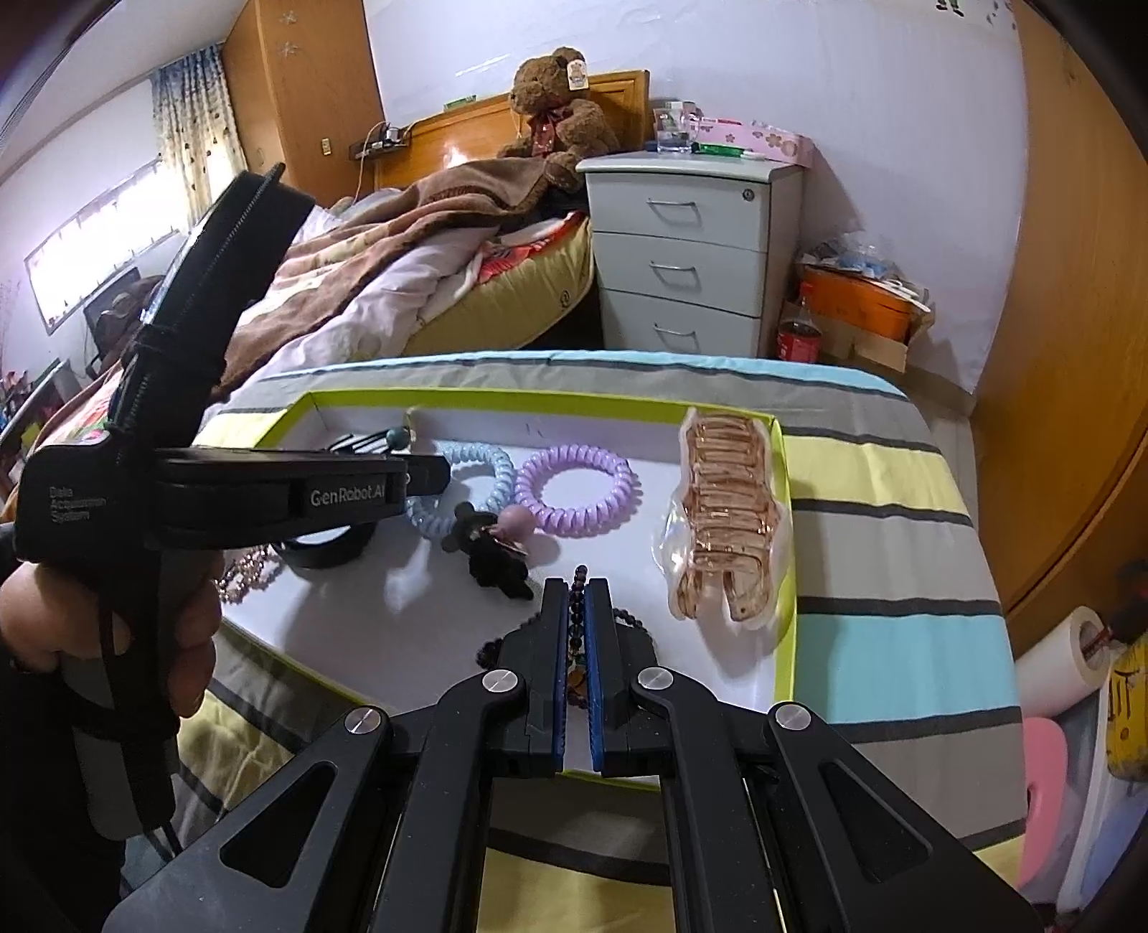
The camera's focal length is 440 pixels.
> Planning a pinch grasp on the purple coil: how wide is it?
5.3cm
> Of the two, the brown blanket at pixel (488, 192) and the purple coil, which is closest to the camera?
The purple coil
> What distance is the teddy bear from the camera at?
78.2cm
